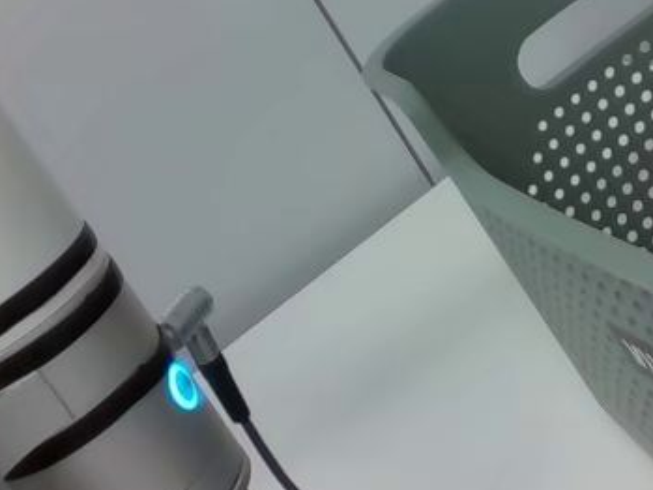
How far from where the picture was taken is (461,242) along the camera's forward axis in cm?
71.1

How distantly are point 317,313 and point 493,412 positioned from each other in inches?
8.51

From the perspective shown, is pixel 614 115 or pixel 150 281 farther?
pixel 150 281

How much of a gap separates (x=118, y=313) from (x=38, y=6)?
0.422 meters

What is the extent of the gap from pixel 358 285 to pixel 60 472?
43.1 centimetres

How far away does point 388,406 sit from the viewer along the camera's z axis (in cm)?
61.0

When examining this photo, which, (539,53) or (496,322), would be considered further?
(539,53)

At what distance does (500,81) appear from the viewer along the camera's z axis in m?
0.480

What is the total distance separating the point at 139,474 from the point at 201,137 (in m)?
0.452

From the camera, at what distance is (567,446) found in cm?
50.3

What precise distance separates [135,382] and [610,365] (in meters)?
0.169

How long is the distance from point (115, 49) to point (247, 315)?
0.211 meters

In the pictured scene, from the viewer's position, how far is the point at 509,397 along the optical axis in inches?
21.80

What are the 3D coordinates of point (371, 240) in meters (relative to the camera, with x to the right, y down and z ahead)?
(0.031, -0.003, 0.787)

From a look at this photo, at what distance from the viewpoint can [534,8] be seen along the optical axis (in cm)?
48.0

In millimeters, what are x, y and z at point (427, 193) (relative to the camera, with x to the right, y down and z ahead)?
(72, -36, 801)

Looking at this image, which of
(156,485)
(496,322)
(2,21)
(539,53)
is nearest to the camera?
(156,485)

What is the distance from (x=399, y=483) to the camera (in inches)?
21.69

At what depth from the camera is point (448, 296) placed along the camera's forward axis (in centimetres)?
66.6

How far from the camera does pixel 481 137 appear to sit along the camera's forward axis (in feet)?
1.580

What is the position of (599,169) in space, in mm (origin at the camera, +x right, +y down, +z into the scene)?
(123, -34, 507)

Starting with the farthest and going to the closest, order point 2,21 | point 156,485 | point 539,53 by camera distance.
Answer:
point 539,53, point 2,21, point 156,485

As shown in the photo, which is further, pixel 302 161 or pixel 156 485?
pixel 302 161
